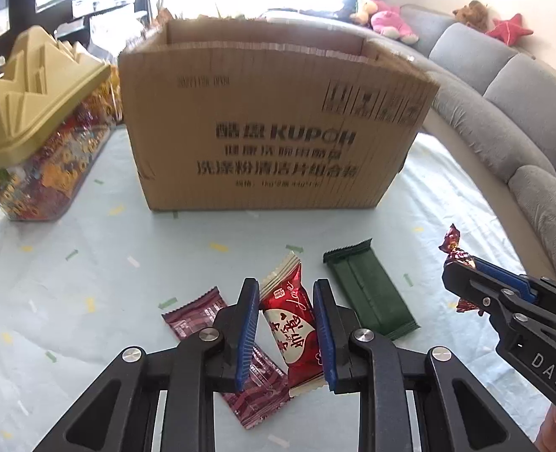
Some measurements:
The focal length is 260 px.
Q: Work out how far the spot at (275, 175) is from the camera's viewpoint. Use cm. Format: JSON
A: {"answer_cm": 20.6}
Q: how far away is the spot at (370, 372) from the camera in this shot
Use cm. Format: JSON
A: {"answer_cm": 6.0}
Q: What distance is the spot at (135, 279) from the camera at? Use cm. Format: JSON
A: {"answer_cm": 18.0}
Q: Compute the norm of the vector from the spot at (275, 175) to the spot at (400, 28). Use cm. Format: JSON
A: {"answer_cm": 228.0}
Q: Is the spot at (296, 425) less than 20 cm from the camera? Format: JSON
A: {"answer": true}
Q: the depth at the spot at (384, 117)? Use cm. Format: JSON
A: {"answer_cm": 16.8}
